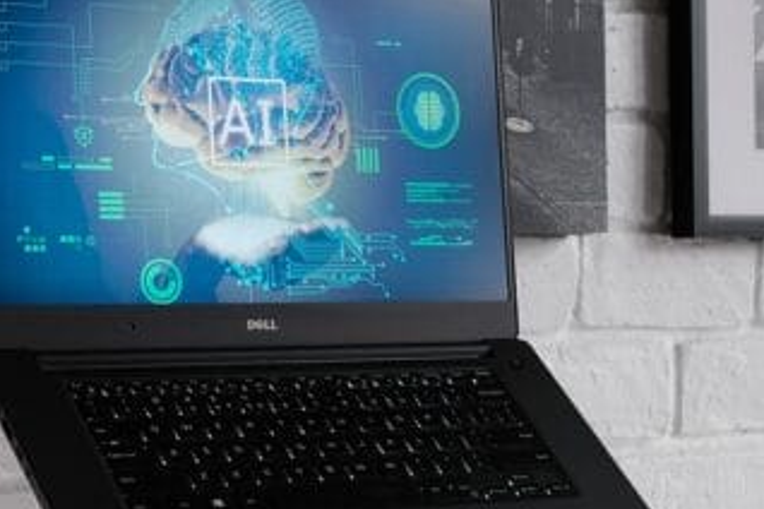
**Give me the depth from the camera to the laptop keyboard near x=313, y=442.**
Estimated at 1.67 metres.

